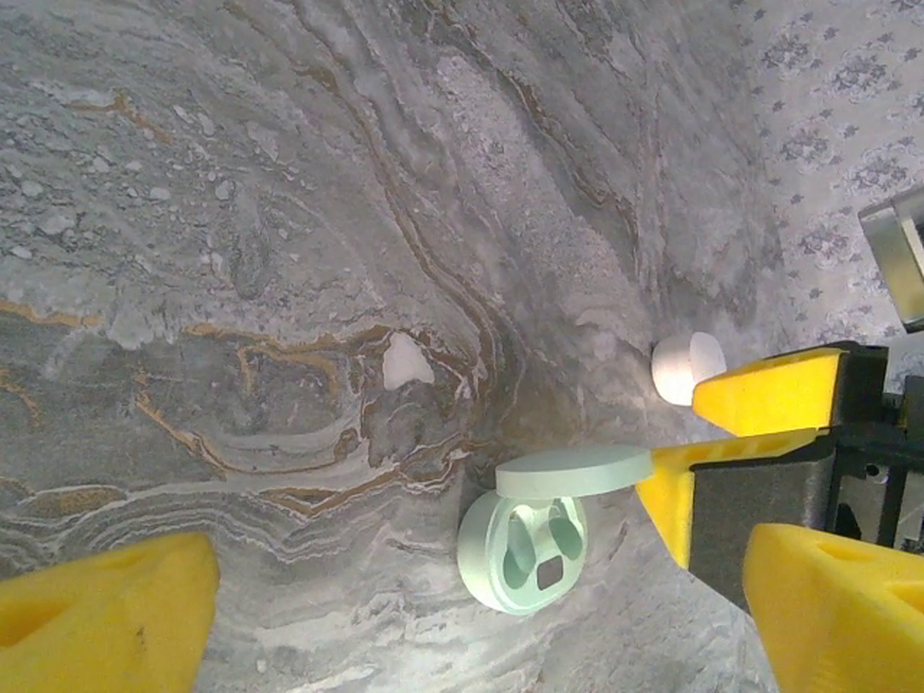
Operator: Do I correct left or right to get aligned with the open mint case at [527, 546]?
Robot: right
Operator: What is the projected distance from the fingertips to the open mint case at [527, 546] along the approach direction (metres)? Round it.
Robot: 0.07 metres
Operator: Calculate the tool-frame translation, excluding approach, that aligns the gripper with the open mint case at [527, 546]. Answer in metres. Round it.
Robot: right 0.02 metres and down 0.07 metres
